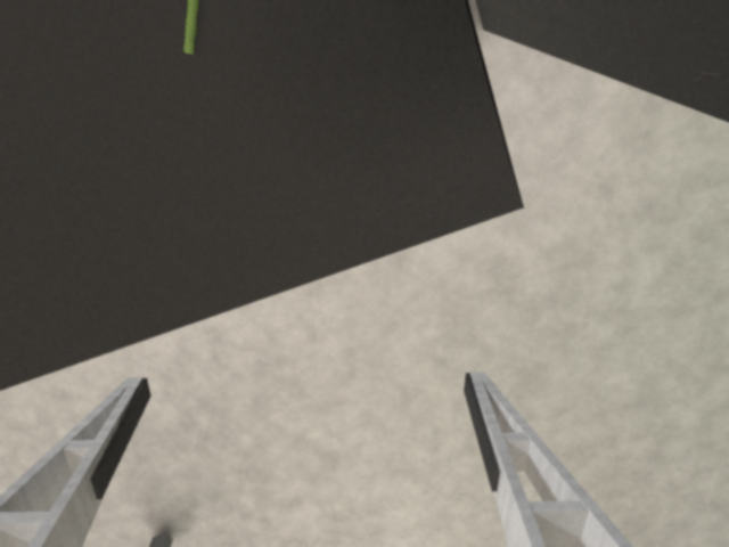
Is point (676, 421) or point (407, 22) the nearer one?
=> point (407, 22)
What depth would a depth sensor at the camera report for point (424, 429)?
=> around 142.8 cm
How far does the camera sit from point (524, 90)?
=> around 104.0 cm
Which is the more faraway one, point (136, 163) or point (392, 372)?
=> point (392, 372)
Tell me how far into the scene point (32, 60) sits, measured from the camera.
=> around 27.2 cm
